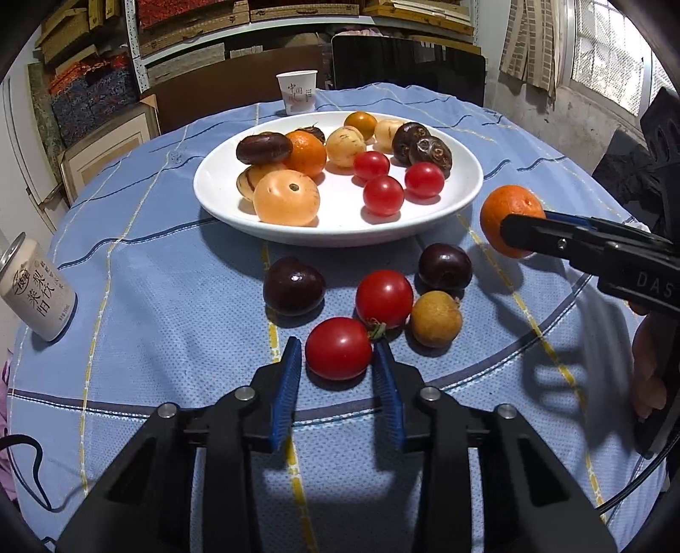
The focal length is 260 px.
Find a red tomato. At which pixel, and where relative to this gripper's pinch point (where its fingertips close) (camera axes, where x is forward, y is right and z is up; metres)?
[338, 348], offset (-0.022, 0.001, 0.006)

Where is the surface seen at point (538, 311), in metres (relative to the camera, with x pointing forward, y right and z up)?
(0.137, 0.137, -0.021)

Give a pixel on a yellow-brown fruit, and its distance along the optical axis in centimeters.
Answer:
(435, 319), 11.8 centimeters

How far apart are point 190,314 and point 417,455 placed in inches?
5.86

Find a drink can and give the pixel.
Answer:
(36, 289)

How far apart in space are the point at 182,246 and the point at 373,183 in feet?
0.519

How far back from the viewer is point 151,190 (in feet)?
0.862

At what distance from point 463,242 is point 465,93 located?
1.635 m

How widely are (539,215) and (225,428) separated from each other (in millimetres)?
181

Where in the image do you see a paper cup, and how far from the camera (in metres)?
(297, 91), 0.360 metres

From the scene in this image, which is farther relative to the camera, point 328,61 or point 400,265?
point 328,61

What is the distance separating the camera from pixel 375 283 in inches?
4.98

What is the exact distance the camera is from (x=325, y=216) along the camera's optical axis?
0.611 ft

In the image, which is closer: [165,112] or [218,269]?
[218,269]

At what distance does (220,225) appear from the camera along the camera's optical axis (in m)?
0.201

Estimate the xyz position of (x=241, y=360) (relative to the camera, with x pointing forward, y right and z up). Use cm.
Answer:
(12.9, -5.1, -4.3)

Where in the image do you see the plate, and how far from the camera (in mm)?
[340, 238], 134 mm

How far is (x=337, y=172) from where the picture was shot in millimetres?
228

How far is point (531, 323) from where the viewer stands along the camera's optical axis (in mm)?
133

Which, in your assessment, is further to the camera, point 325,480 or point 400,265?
point 400,265

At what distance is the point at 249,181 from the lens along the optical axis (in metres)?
0.171

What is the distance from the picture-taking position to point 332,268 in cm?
16.6
